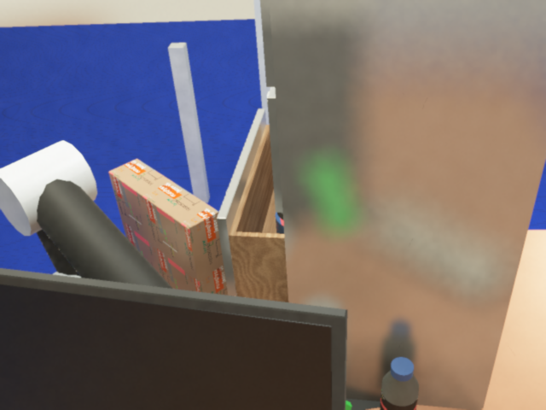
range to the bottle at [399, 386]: 76.4 centimetres.
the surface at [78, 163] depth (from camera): 82.2 centimetres.
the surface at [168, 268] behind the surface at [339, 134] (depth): 27.2 centimetres.
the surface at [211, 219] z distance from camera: 78.6 centimetres.
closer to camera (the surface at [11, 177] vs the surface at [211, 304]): The surface at [211, 304].
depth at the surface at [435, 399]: 84.8 centimetres.
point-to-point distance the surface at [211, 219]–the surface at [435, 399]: 42.8 centimetres.
